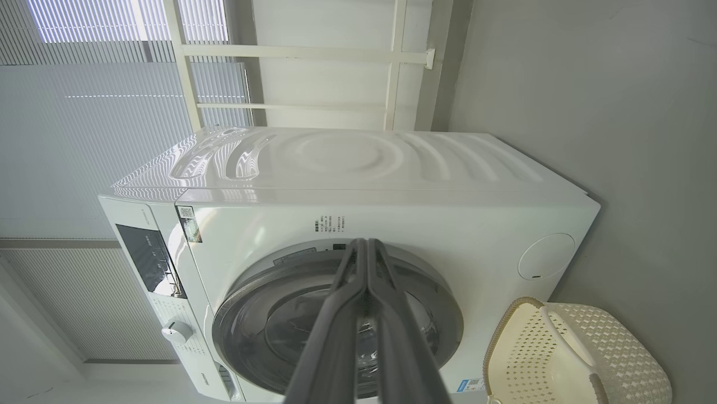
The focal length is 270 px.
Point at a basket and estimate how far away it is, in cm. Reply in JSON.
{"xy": [603, 359], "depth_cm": 32.4}
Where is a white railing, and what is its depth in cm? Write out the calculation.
Position in the image: (394, 56)
Edges: (177, 65), (432, 65)
Span in the image = 432 − 177 = 255 px
True span ≈ 89.2 cm
Distance = focal length × true span / span in the image = 270 × 89.2 / 255 = 94.4 cm
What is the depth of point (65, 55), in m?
0.97
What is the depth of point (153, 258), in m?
0.40
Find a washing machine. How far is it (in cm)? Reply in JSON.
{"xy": [237, 215], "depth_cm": 38.1}
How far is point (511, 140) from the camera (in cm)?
68.6
